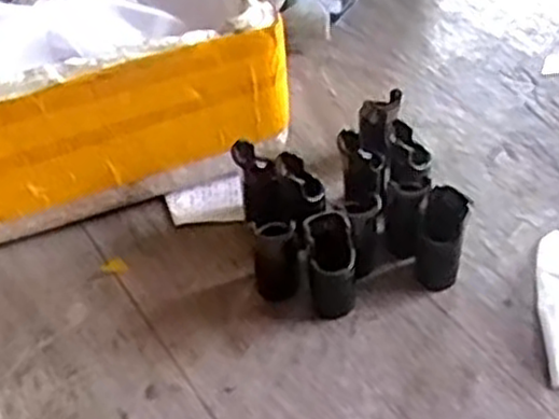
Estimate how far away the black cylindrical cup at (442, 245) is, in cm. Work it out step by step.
Edge pixels: (450, 185), (430, 291)
True span ≈ 5.4 cm
Apparent span = √((450 - 430)² + (291 - 185)²) = 108 px
Focal length ≈ 820 px
Depth = focal length · true span / apparent span = 820 · 5.4 / 108 = 41.0 cm
